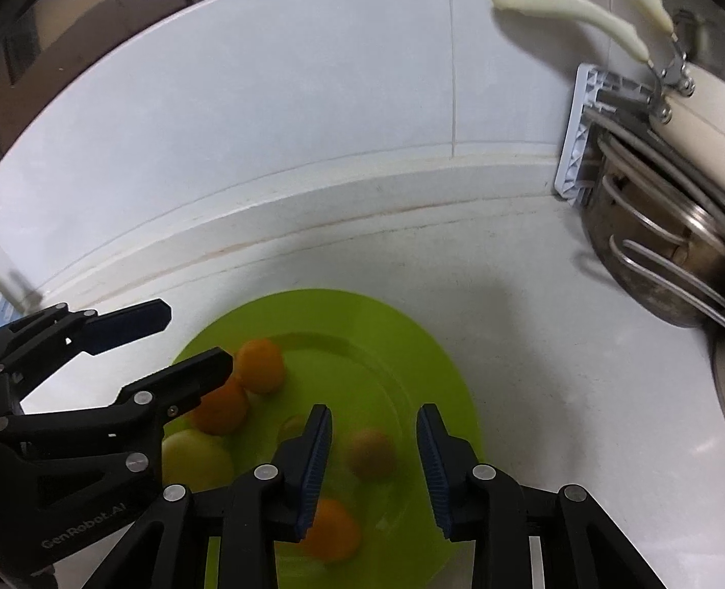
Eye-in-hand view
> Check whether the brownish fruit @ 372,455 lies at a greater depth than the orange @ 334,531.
yes
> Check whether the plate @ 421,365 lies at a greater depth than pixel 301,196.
no
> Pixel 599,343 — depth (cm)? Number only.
18.6
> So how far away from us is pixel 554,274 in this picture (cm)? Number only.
23.3
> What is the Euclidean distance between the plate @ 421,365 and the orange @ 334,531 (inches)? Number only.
4.1
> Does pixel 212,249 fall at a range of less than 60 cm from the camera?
yes
